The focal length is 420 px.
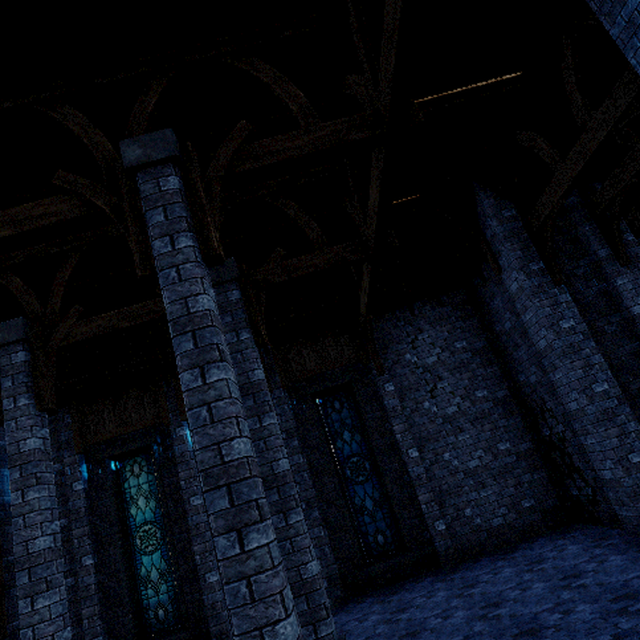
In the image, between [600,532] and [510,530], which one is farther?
[510,530]

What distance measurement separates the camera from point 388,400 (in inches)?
466

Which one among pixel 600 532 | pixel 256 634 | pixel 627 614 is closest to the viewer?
pixel 256 634

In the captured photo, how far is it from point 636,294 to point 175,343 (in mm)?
9762

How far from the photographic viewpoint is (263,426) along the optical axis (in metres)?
7.10

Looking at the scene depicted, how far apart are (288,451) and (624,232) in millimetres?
9883

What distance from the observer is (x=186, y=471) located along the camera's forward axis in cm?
1141

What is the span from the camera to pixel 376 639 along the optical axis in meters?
7.02

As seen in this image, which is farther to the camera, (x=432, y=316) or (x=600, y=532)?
(x=432, y=316)

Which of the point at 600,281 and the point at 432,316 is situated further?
the point at 432,316

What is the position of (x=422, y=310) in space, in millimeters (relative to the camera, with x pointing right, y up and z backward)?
(3120, 217, -12902)

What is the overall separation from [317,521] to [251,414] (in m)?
5.22

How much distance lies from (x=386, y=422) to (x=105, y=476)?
317 inches

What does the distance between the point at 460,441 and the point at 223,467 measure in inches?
356

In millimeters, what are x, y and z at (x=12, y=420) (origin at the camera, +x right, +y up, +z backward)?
(-5283, -1773, -7344)

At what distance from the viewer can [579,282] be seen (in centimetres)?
972

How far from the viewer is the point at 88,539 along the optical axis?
1087cm

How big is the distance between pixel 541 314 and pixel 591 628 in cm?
597

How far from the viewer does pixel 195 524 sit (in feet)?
35.6

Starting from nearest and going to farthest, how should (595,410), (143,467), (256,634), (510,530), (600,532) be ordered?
(256,634) < (595,410) < (600,532) < (510,530) < (143,467)

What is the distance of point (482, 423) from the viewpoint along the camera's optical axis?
37.7 feet

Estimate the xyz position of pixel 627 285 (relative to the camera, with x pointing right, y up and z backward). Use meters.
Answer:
(6.84, 0.72, -9.31)

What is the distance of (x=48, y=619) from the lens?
6.12 meters
